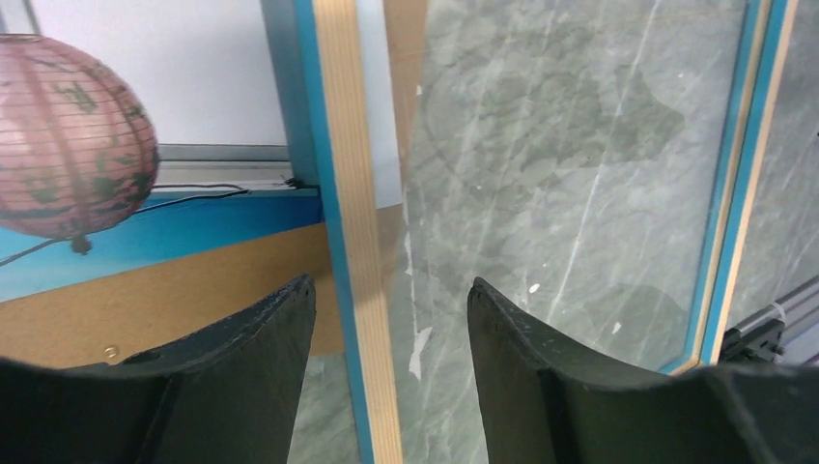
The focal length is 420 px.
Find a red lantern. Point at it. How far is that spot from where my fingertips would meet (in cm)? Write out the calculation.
Where the fingertips would meet: pixel (391, 283), depth: about 14.9 cm
Red lantern: pixel (77, 140), depth: about 12.9 cm
Forward = object depth - fingertip depth = 12.9 - 14.9 = -2.0 cm
Right of the fingertips: about -9.7 cm
Down from the fingertips: about -4.7 cm
Distance = sqrt(forward^2 + right^2 + down^2) = sqrt((-2.0)^2 + (-9.7)^2 + (-4.7)^2) = 11.0 cm
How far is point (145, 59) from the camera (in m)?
0.13
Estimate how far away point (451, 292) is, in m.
0.23
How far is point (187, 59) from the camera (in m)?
0.14
